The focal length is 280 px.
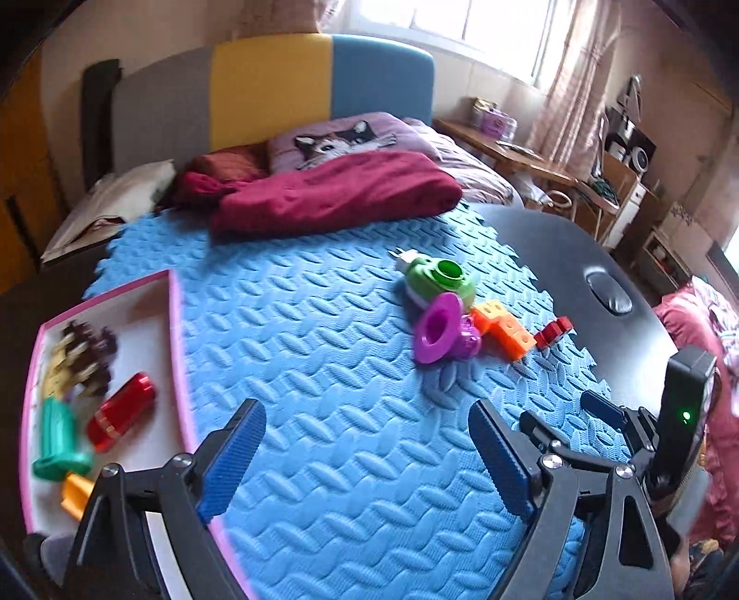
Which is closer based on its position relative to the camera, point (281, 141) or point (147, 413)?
point (147, 413)

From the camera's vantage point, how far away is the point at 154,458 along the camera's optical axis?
137 mm

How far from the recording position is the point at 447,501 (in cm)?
15.5

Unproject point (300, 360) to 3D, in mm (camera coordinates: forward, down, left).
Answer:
(208, 29, 50)

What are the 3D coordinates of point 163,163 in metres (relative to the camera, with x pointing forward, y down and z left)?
(0.504, -0.412, 0.524)

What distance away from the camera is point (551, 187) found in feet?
3.262

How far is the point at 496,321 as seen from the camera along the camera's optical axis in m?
0.237

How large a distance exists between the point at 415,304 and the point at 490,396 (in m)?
0.107

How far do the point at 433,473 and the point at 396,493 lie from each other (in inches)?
1.13

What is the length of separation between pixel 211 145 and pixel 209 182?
1.784 ft

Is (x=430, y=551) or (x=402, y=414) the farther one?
(x=402, y=414)

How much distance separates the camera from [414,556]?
129 mm

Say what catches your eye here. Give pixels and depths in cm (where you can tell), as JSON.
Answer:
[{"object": "glossy red cylinder", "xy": [121, 412]}, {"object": "pink tray", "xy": [178, 351], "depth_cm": 16.3}]

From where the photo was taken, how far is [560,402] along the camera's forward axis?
211mm

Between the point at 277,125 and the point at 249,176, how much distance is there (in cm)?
34.1

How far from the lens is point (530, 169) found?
2.633ft

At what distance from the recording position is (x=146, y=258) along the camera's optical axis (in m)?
0.258

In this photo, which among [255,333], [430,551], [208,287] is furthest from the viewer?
[208,287]
